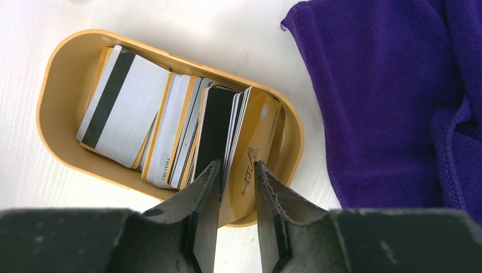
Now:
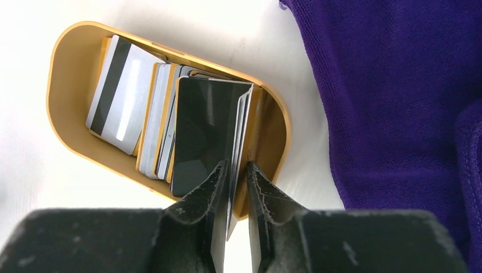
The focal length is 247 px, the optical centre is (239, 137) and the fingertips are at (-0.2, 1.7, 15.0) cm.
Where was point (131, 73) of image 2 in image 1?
[133, 83]
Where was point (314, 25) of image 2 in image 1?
[316, 45]
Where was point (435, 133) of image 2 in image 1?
[410, 137]
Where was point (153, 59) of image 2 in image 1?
[159, 70]
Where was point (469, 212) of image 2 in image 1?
[446, 196]
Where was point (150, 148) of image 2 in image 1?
[160, 156]
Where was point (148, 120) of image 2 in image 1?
[159, 129]
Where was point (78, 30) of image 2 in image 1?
[79, 39]
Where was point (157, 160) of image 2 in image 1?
[171, 168]
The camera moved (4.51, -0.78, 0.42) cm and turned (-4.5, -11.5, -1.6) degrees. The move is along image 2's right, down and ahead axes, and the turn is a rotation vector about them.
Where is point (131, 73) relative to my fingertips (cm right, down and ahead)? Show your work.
Same point in image 1: (133, 83)
Lens distortion: small
With the camera's turn undone = (133, 83) rotated by (4.5, 11.5, 1.6) degrees = (188, 64)
Disparity in x = 188 - 131 = 57 px
Pixels from centre = 188 - 239 = -51 px
Depth = (focal length * move right - pixels from centre * move ahead) / disparity = (247 * 4.51 - (-51) * 0.42) / 57 = (1113.97 - (-21.42)) / 57 = 1135.39 / 57 = 19.9 cm
Right of the camera ~ -8.8 cm
Down from the camera ~ -5.2 cm
From the fingertips = (right, down, depth) - fingertips = (-8.8, -5.2, 19.9) - (-0.2, 1.7, 15.0) = (-8.6, -6.9, 4.9) cm
Would the fingertips close on that exact spot? no
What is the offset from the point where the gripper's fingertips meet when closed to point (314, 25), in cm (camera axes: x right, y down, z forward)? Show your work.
Same point in image 1: (316, 45)
Lens distortion: small
With the camera's turn undone = (316, 45) rotated by (4.5, 11.5, 1.6) degrees = (382, 16)
Disparity in x = 382 - 314 = 68 px
Pixels from centre = 382 - 239 = 143 px
Depth = (focal length * move right - pixels from centre * move ahead) / disparity = (247 * 4.51 - 143 * 0.42) / 68 = (1113.97 - 60.06) / 68 = 1053.91 / 68 = 15.5 cm
Right of the camera = (x - centre x) * depth / focal length = (314 - 239) * 15.5 / 247 = 4.7 cm
Down from the camera = (y - centre y) * depth / focal length = (25 - 137) * 15.5 / 247 = -7.0 cm
From the fingertips = (right, down, depth) - fingertips = (4.7, -7.0, 15.5) - (-0.2, 1.7, 15.0) = (4.9, -8.7, 0.5) cm
Would the fingertips close on that exact spot? no
